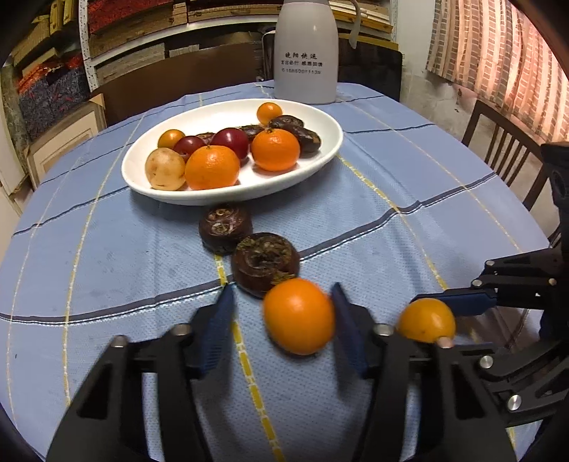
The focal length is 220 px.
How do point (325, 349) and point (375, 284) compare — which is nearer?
point (325, 349)

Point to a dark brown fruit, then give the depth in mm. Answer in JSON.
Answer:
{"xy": [264, 263], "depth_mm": 125}

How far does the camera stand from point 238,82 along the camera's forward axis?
0.941 meters

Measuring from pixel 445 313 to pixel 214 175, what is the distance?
18.0 centimetres

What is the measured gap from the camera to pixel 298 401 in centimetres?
9.2

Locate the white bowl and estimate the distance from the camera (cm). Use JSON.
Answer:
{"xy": [199, 193], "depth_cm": 14.2}

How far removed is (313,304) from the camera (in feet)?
0.323

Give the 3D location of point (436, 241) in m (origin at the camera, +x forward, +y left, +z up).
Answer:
(0.159, -0.138, -0.007)

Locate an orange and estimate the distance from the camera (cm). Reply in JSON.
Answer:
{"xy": [299, 316], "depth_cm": 9.5}

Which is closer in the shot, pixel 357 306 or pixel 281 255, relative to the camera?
pixel 357 306

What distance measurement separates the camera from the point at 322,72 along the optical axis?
0.339 meters

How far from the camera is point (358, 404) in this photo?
88 mm

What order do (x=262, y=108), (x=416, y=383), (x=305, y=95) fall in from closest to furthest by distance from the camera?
1. (x=416, y=383)
2. (x=262, y=108)
3. (x=305, y=95)

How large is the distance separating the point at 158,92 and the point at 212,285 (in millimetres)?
1144

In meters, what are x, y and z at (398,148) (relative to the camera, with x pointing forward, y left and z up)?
(0.270, -0.171, 0.126)

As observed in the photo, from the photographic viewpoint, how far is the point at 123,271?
144mm

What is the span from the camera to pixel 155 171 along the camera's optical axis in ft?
0.522

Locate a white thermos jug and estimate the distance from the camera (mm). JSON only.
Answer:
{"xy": [305, 53], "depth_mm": 308}

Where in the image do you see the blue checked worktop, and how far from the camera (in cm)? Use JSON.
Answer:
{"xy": [106, 256], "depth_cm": 15.3}

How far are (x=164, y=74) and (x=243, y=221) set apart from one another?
113.0 cm

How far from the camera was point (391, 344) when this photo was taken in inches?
2.60

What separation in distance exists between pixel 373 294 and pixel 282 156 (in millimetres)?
136
